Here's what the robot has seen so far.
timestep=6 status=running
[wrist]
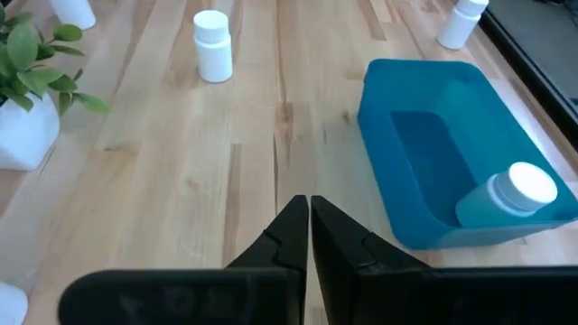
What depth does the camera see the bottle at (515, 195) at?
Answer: 21.9 centimetres.
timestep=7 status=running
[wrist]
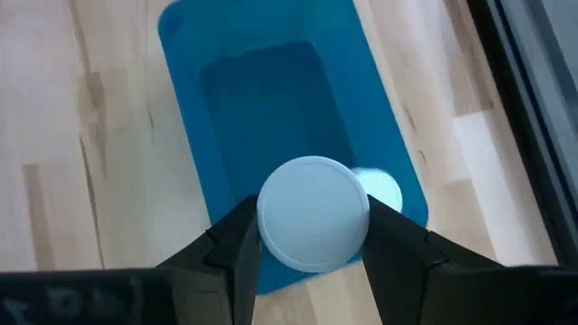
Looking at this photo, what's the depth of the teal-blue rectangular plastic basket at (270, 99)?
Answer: 24.8 centimetres.
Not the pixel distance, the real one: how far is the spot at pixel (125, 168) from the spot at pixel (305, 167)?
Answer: 19.0 centimetres.
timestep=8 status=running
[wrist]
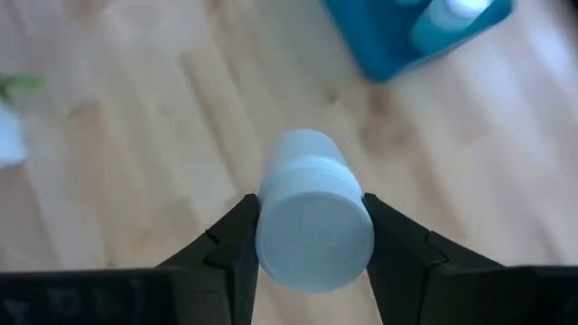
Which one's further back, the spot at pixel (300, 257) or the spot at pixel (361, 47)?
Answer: The spot at pixel (361, 47).
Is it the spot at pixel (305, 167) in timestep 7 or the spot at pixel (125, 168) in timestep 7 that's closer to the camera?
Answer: The spot at pixel (305, 167) in timestep 7.
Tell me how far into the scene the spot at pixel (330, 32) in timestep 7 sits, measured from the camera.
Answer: 23.8 centimetres.
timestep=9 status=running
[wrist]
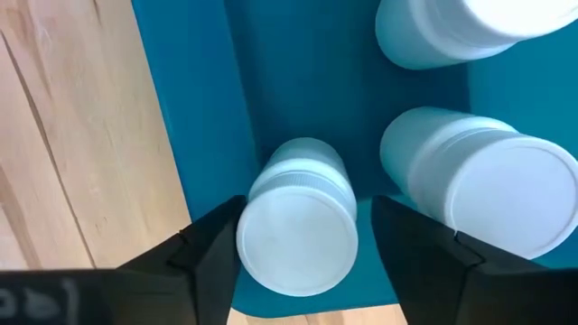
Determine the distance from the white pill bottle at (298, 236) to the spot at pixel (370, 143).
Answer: 8.0 centimetres.
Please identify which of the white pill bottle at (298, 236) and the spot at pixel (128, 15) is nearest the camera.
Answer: The white pill bottle at (298, 236).
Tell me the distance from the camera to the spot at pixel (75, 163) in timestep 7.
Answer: 22.7 centimetres.
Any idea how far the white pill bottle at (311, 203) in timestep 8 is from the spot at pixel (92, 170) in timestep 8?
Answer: 28.4 centimetres.
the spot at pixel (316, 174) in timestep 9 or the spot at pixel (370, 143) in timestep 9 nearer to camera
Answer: The spot at pixel (316, 174) in timestep 9.
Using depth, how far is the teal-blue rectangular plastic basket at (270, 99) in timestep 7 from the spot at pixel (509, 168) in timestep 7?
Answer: 22.1 centimetres.
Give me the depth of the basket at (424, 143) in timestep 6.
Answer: 32.9 centimetres.
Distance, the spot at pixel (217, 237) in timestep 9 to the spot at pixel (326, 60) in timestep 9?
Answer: 10.2 centimetres.
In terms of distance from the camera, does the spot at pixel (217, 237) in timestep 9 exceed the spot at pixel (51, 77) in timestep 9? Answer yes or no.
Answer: No.
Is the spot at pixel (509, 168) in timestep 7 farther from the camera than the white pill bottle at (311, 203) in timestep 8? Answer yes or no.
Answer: Yes.
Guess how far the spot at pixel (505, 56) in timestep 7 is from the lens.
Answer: 26.0 centimetres.
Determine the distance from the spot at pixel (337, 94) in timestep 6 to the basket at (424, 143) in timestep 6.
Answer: 11.8 centimetres.
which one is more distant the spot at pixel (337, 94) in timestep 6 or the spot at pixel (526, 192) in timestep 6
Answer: The spot at pixel (337, 94) in timestep 6.
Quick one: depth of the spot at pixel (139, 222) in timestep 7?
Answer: 22.6 centimetres.
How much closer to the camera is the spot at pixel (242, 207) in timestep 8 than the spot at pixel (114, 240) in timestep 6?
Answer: 14.0 centimetres.
